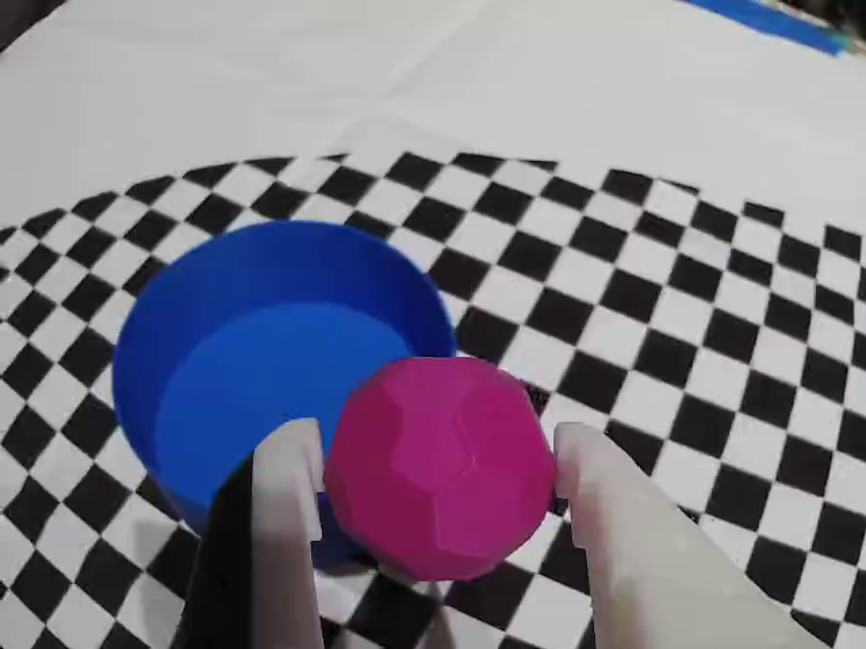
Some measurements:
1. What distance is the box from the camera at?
0.241m
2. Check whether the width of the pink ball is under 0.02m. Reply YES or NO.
NO
